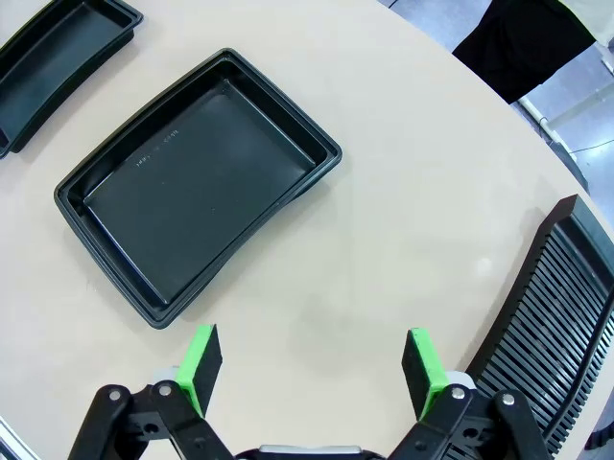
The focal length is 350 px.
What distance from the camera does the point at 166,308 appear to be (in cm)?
22.6

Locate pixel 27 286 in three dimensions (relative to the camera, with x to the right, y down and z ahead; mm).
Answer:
(-244, 41, 227)

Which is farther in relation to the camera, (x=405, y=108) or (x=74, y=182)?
(x=405, y=108)

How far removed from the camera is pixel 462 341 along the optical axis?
0.911ft

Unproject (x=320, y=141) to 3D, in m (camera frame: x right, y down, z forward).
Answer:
(0.011, -0.075, 0.256)

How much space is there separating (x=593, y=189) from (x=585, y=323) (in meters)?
1.769

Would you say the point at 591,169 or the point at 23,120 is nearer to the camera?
the point at 23,120

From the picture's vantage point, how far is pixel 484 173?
30.8 centimetres

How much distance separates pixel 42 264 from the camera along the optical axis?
0.764 ft

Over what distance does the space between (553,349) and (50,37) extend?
633 millimetres

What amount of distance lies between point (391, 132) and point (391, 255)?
0.370 ft

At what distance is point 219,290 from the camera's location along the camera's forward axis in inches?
10.02

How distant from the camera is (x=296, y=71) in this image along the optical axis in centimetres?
29.3

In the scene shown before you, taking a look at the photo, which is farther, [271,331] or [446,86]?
[446,86]

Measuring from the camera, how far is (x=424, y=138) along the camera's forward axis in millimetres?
302

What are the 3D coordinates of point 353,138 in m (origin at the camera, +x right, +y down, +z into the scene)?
(0.041, -0.088, 0.291)

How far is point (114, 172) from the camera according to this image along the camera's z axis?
25.1 centimetres

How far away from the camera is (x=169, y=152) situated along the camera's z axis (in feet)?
0.861

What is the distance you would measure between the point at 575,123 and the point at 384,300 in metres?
2.029

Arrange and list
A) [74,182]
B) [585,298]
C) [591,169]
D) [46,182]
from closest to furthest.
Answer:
1. [74,182]
2. [46,182]
3. [585,298]
4. [591,169]

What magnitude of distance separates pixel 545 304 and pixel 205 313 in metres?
0.311

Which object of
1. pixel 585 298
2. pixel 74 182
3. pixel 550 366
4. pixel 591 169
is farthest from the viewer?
pixel 591 169

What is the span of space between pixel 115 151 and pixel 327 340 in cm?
22.6
